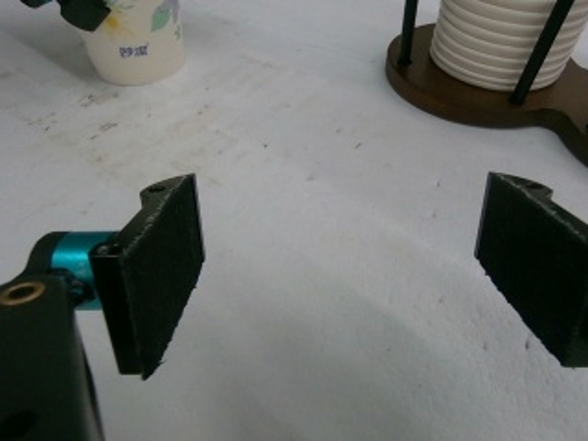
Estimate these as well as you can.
* **camera range to the point at x=87, y=203:** 16.9 centimetres
* **distance between the point at x=291, y=57 and the point at x=166, y=335:** 21.3 centimetres
* **the point at x=166, y=335 or the point at x=278, y=195 in front:** the point at x=166, y=335
* **depth at the point at x=190, y=423:** 11.1 centimetres
* **the point at x=291, y=57 z-depth:** 25.3 centimetres
